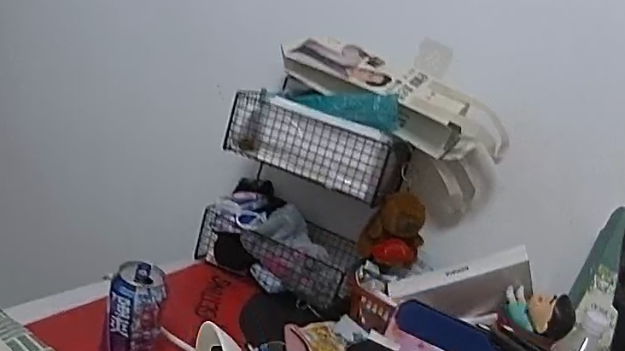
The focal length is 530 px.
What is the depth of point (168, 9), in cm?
101.3
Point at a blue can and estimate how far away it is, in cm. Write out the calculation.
Position in the image: (135, 303)
Opposite edges: (106, 310), (159, 318)
Span in the image = sqrt((159 - 106)^2 + (318 - 310)^2) = 54 px
Real span ≈ 5.8 cm
Distance = focal length * real span / span in the image = 530 * 5.8 / 54 = 56.9 cm
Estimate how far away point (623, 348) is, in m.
0.178
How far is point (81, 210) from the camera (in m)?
1.268
